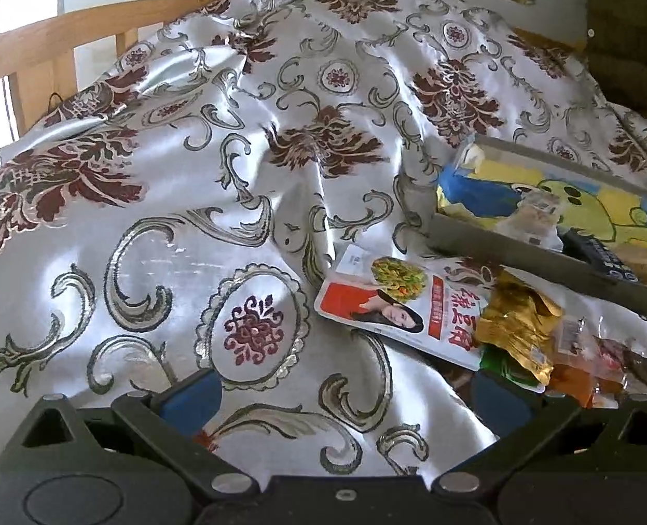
Is it point (397, 84) or point (390, 292) that's farther from the camera? Point (397, 84).
Tell me the distance from the viewpoint to point (183, 484). Report lengths in m. Roughly is fine. ~0.06 m.
So how far away from us is point (287, 63) in this picture in m? Roughly is fine. ~0.54 m.
Looking at this photo, what's the depth of point (417, 415) in m? Roughly is fine. ~0.19 m.
Tell me the distance between the camera and point (393, 69). Report lengths in m. Roughly is fine. ~0.53 m.
Estimate the distance between the camera and point (60, 270). Report lengths in m. Roughly is fine. ~0.18 m.
distance point (393, 69) and point (183, 484)
Report lengths in m. Roughly is fine. ~0.59 m.
